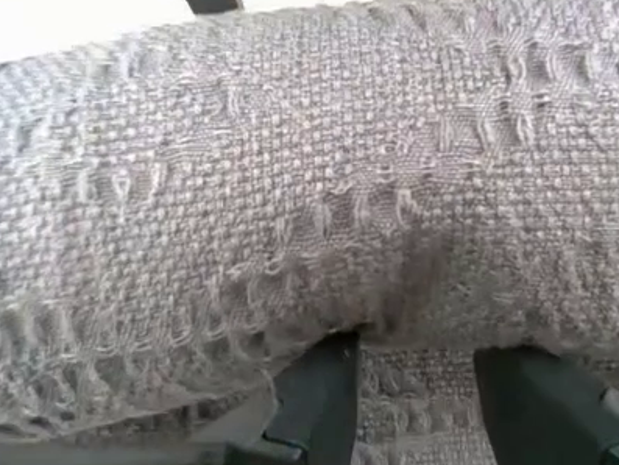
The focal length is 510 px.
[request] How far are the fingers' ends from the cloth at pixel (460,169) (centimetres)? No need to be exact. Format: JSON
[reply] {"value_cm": 5}
